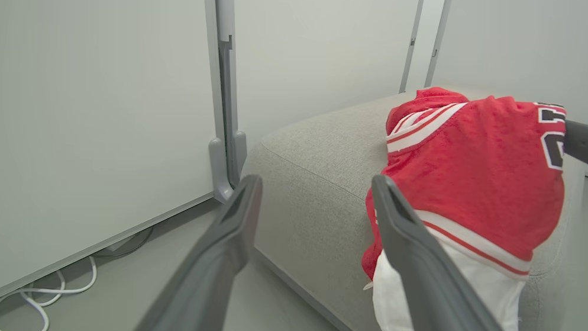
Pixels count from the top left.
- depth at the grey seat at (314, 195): 45.4 centimetres
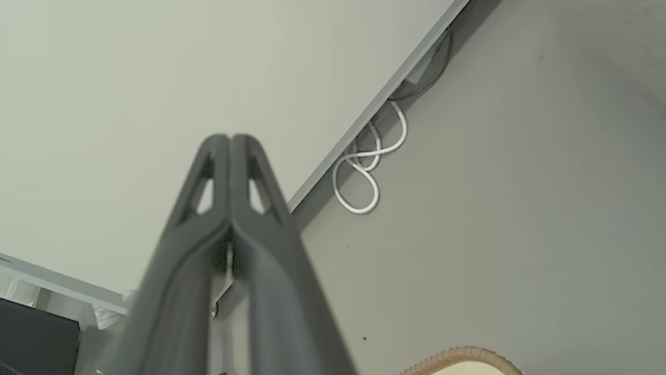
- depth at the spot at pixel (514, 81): 72.8 centimetres
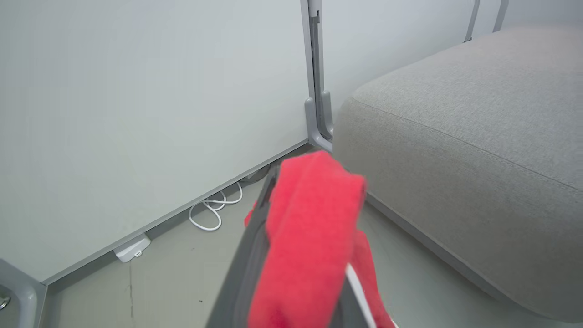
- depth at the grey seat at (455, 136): 35.9 centimetres
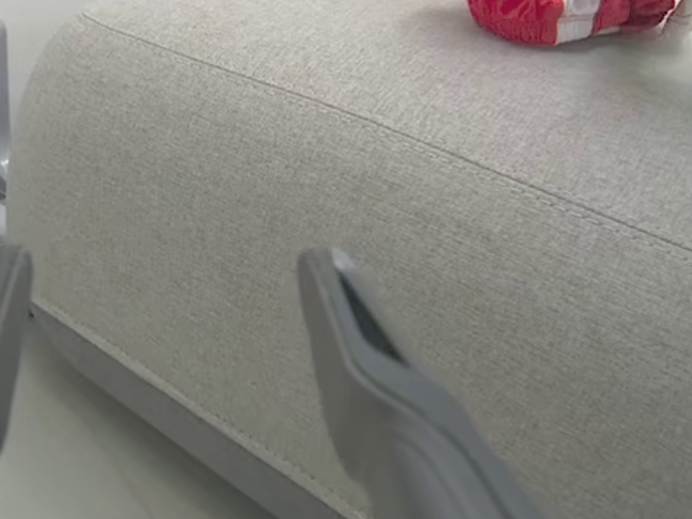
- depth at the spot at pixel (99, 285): 46.3 centimetres
